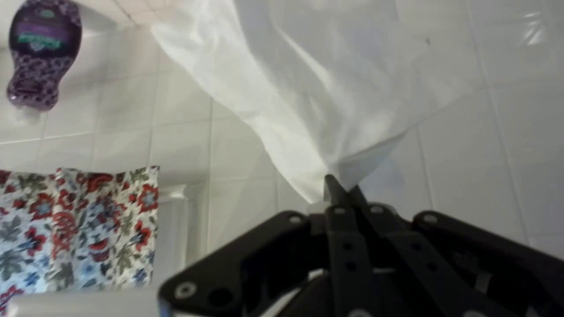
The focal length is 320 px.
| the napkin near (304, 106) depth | 171 millimeters. |
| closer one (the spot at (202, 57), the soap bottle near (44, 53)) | The spot at (202, 57). |
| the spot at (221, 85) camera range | 193 millimeters. |
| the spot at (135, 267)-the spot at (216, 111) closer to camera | The spot at (135, 267). |
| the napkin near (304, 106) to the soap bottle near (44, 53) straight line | 585 millimeters. |
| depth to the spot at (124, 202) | 499 millimeters. |
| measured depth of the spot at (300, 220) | 119 millimeters. |
